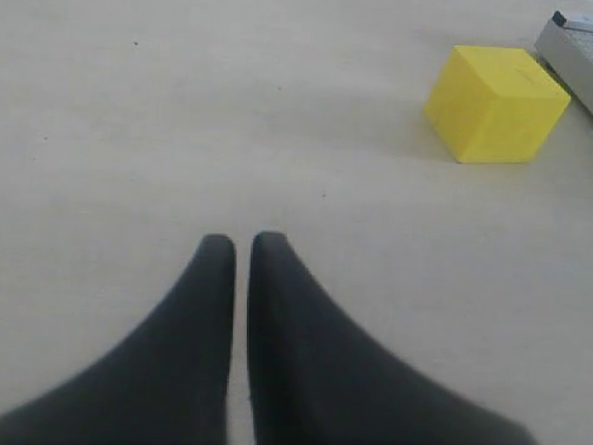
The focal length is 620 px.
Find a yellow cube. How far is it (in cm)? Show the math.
Position in the image: (495, 106)
Endpoints: (442, 74), (544, 139)
Apparent span = sqrt((544 - 442)**2 + (139 - 74)**2) = 121 px
True span ~ 8.3 cm
Depth = focal length * true span / apparent span = 620 * 8.3 / 121 = 42.5 cm
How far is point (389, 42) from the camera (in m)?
0.567
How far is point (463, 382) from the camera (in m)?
0.299
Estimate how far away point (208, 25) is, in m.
0.522
